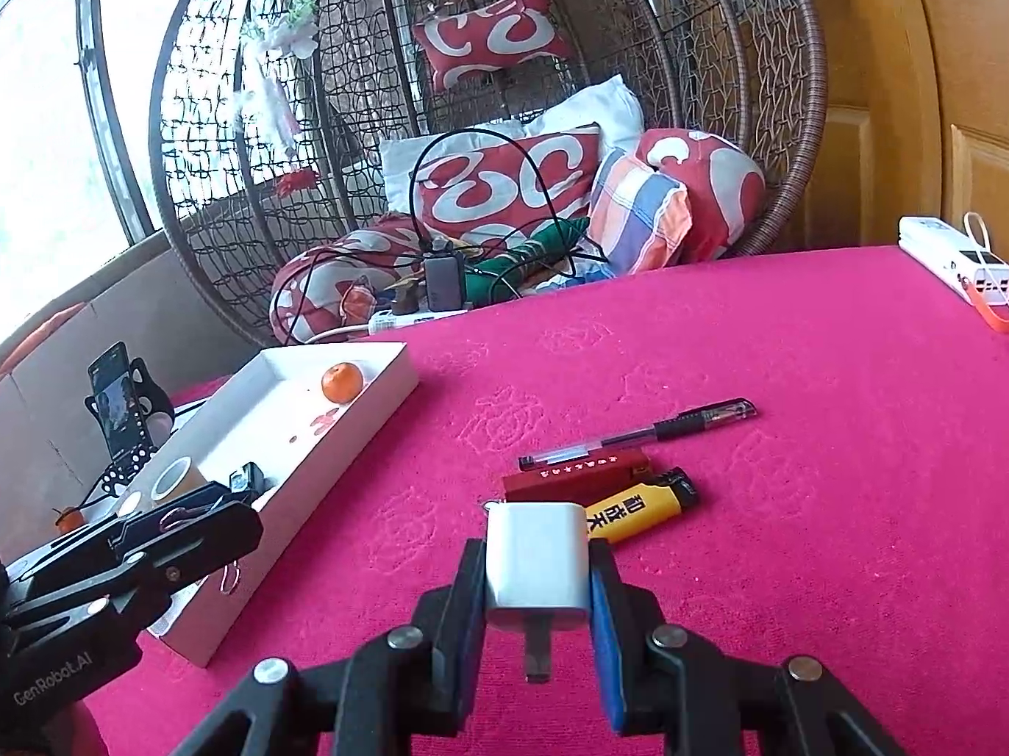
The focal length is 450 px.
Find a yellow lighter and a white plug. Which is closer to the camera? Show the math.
Yellow lighter: at (632, 511), depth ≈ 21.2 cm
White plug: at (538, 547), depth ≈ 10.6 cm
Compare the depths: 10.6 < 21.2
Answer: white plug
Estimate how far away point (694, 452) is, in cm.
24.5
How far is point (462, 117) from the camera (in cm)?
87.4
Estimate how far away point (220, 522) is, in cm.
12.2
